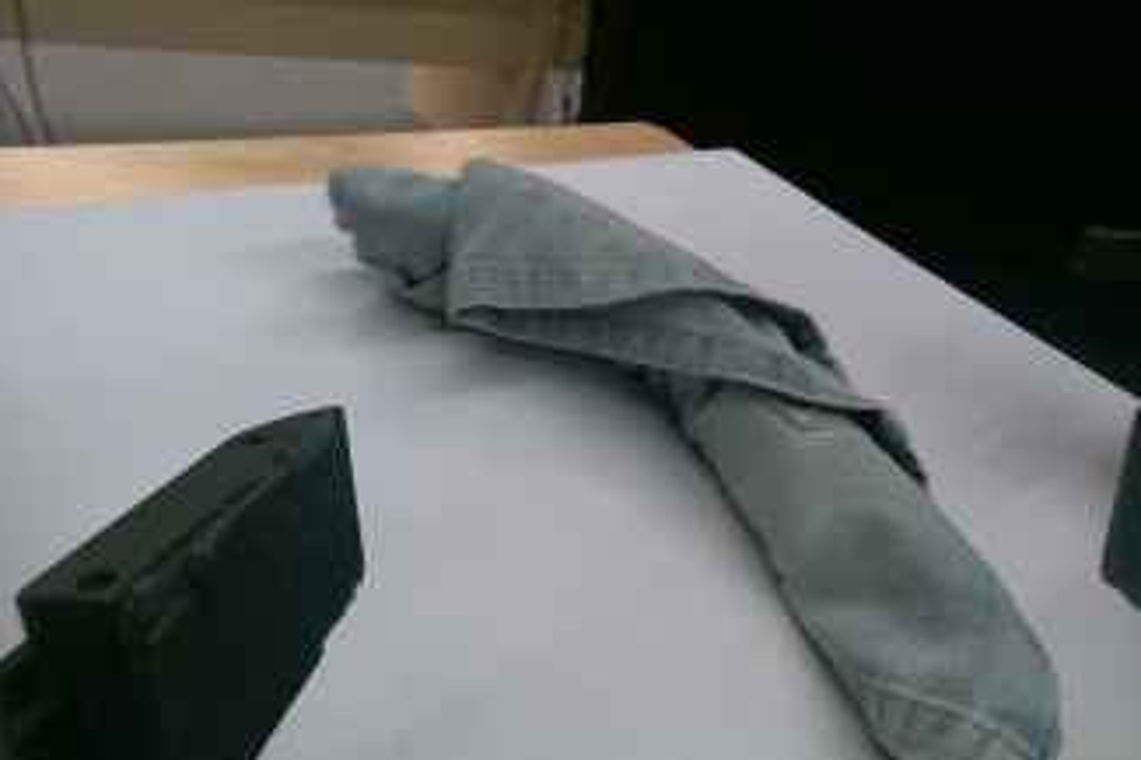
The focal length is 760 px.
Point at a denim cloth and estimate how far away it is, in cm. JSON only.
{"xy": [519, 257], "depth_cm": 32.8}
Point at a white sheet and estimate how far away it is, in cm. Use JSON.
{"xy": [572, 688], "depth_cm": 24.3}
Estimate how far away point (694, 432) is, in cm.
33.1
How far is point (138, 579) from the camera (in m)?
0.06
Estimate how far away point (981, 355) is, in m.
0.52
